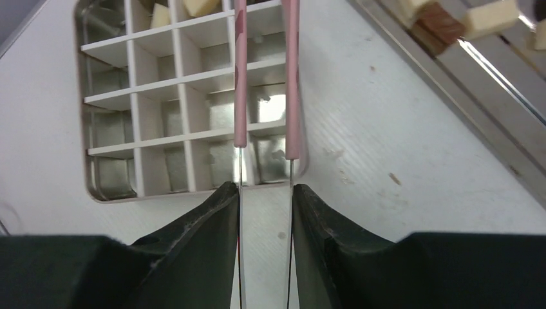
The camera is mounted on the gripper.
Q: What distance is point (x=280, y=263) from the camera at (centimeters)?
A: 25.4
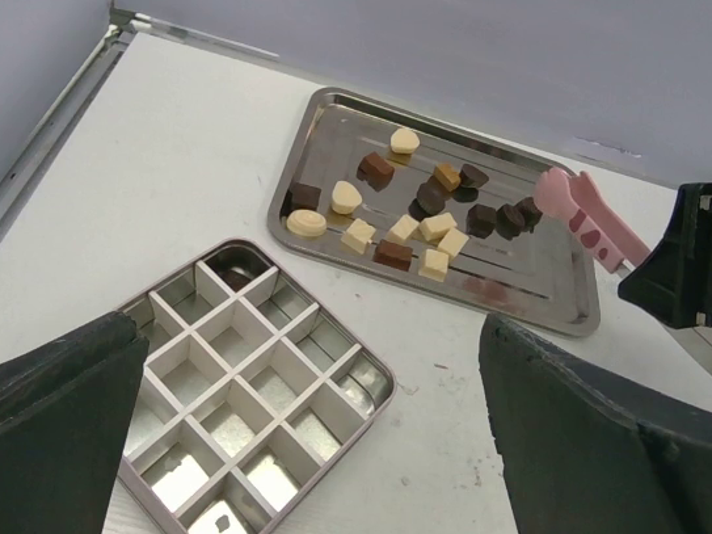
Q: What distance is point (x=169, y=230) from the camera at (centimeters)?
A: 51.4
